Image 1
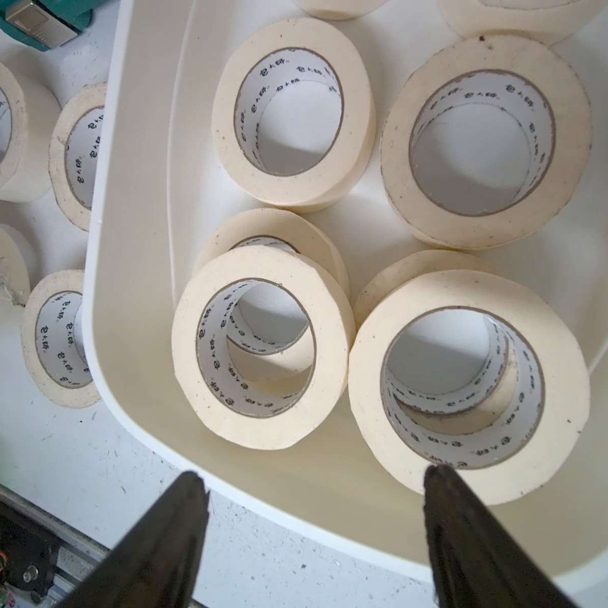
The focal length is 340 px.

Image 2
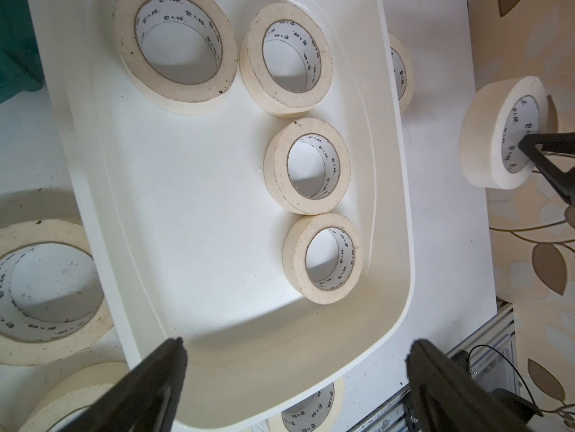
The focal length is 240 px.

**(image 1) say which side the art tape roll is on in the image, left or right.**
Left.

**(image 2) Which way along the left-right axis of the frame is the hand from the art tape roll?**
Left.

